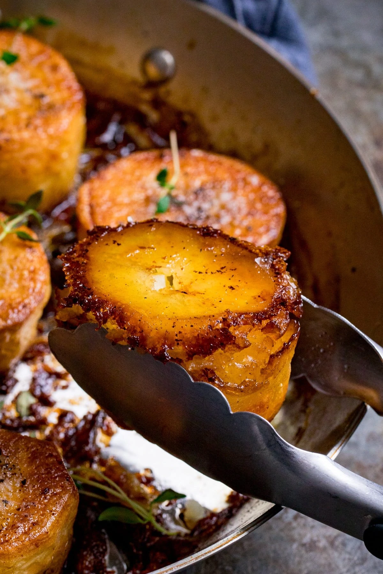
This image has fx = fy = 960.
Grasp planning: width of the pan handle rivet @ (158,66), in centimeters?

About 1.2 centimeters

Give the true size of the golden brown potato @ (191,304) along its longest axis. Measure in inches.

About 2.2 inches

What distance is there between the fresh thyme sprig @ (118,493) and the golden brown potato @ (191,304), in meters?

About 0.054 meters

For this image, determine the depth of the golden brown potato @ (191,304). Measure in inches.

About 8.3 inches

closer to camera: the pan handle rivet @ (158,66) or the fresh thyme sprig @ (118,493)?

The fresh thyme sprig

